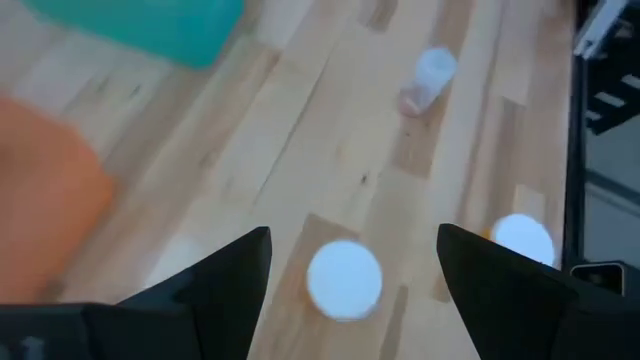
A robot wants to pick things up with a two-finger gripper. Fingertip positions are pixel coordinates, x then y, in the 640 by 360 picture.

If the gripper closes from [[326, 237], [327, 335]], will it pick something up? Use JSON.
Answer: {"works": true}

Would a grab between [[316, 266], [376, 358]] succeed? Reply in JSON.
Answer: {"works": false, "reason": "finger_hits_object"}

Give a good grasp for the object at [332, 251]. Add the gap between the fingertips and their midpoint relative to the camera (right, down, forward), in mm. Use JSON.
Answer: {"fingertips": [[318, 236], [353, 334]], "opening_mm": 67, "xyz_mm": [8, 67, 216]}

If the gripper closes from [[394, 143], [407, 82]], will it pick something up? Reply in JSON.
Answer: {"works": false, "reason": "finger_hits_object"}

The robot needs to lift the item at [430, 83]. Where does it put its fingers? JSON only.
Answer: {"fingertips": [[399, 69], [446, 101]]}

